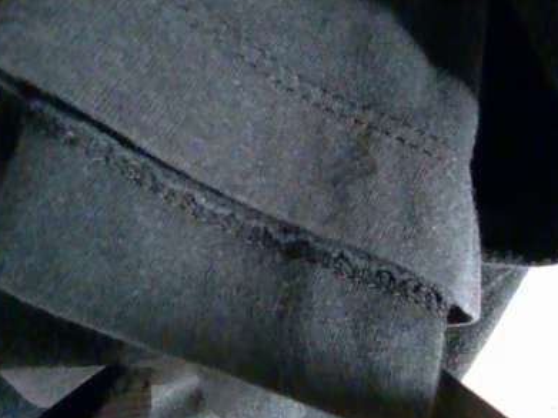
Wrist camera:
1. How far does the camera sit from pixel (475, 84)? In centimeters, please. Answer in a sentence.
In camera coordinates, pixel (475, 84) has a depth of 9.0 cm.
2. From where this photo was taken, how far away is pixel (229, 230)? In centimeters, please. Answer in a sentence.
The estimated depth of pixel (229, 230) from the camera is 7.3 cm.
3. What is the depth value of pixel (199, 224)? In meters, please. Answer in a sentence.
Seen from the camera, pixel (199, 224) lies at a depth of 0.072 m.
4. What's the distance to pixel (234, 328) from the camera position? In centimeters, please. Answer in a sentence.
Seen from the camera, pixel (234, 328) lies at a depth of 7.4 cm.
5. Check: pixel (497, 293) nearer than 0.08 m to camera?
no
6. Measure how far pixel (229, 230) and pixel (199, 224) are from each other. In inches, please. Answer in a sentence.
The direct distance between pixel (229, 230) and pixel (199, 224) works out to 0.2 in.
